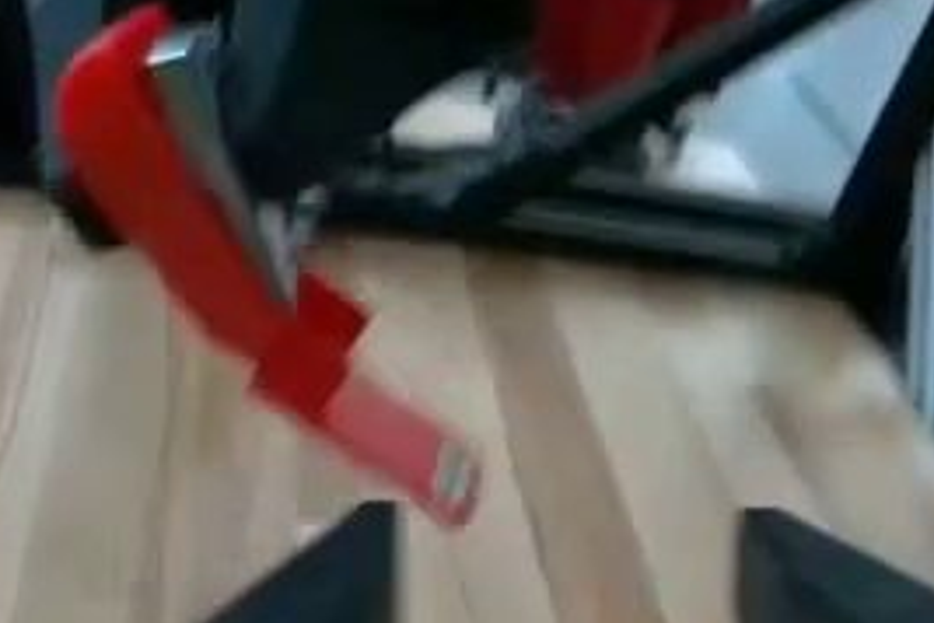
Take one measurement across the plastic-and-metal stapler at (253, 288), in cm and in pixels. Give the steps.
True span ≈ 6.0 cm
Edge pixels: (95, 37), (371, 475)
Span in the image = √((371 - 95)² + (475 - 37)²) = 518 px
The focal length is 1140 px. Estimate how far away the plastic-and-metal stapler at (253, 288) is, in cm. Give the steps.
Distance from the camera = focal length × true span / span in the image = 1140 × 6.0 / 518 = 13.2 cm
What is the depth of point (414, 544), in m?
0.410
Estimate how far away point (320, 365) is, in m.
0.136
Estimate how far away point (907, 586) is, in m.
0.086
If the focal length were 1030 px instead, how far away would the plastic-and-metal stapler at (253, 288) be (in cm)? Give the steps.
Distance from the camera = focal length × true span / span in the image = 1030 × 6.0 / 518 = 11.9 cm
